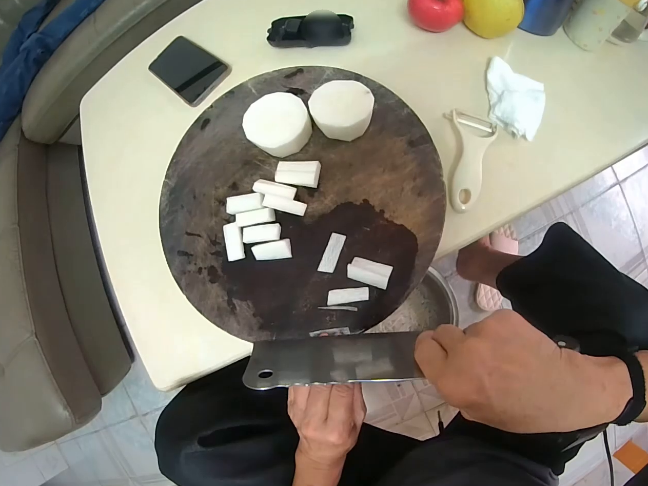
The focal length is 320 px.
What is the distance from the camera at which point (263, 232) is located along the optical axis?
0.994 ft

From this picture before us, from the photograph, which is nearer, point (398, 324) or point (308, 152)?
point (308, 152)

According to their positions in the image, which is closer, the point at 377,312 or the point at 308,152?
the point at 377,312

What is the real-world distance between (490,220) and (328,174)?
7.21 inches

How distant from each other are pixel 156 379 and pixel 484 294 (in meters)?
0.745

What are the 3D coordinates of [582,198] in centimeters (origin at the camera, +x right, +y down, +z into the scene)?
(76.3, -16.3, 70.5)

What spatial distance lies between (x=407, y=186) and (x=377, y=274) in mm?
90

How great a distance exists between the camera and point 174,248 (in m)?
0.329

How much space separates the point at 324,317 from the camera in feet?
0.964

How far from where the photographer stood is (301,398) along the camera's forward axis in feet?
0.846

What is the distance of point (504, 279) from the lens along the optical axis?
0.447m

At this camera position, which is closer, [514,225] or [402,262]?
[402,262]

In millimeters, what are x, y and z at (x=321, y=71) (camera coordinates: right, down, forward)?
(-5, -198, 325)

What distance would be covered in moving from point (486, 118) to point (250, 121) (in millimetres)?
266

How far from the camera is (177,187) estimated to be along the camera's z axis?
1.104ft

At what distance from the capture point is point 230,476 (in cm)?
25.4

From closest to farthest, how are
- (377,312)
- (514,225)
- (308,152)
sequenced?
(377,312) < (308,152) < (514,225)

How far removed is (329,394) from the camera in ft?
0.818

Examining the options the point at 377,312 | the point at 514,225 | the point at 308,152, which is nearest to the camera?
the point at 377,312

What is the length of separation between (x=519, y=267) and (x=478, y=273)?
13.7 cm

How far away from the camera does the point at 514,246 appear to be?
27.68 inches

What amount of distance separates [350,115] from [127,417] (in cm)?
122.2

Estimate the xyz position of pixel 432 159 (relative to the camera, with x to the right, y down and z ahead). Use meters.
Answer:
(0.106, -0.084, 0.293)
